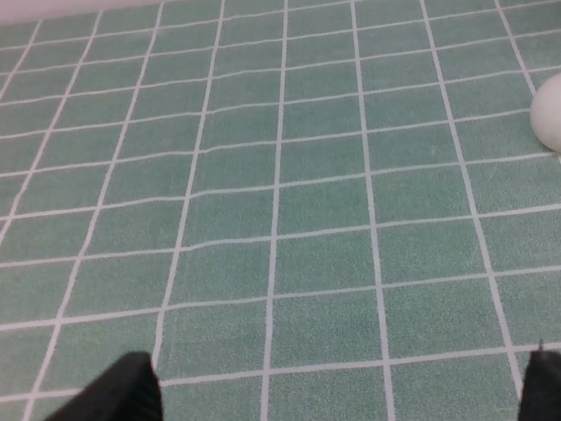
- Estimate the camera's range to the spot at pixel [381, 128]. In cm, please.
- About 40.3 centimeters.
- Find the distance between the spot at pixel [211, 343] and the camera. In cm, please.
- About 31.0 centimeters.
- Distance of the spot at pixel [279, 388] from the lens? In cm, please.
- About 28.7 centimeters.
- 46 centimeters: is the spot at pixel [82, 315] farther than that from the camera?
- No.
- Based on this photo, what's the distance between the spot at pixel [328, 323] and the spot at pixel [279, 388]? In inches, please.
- About 1.4 inches.
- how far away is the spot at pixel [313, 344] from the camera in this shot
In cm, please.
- About 30.0 centimeters.
